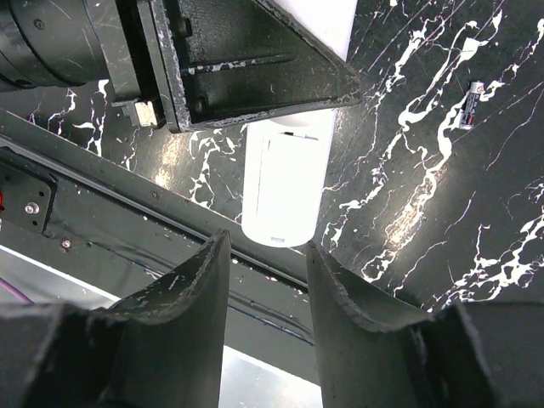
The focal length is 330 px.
[request] Can you measure the surface at x=36, y=179 to the surface at x=217, y=193?
A) 41.5 cm
B) 85.9 cm
C) 9.7 cm
D) 20.1 cm
[reply] D
[request] Can you measure the surface at x=313, y=63 to the surface at x=408, y=25?
A) 14.0 cm
B) 30.8 cm
C) 20.8 cm
[reply] C
[request] Can you measure the surface at x=398, y=350 to the surface at x=2, y=109?
A) 45.0 cm
B) 24.2 cm
[reply] A
[request] Along the optical axis, what's the offset from the surface at x=398, y=350 to the surface at x=2, y=109?
A) 30.2 cm
B) 18.5 cm
[reply] A
[request] Tell me the distance from the viewpoint to the surface at x=36, y=179.
A) 57.6 cm
B) 36.4 cm
C) 91.2 cm
D) 144.4 cm
[reply] B
[request] Which one is farther, camera-wise: the surface at x=408, y=25 or the surface at x=307, y=225?
A) the surface at x=307, y=225
B) the surface at x=408, y=25
[reply] B
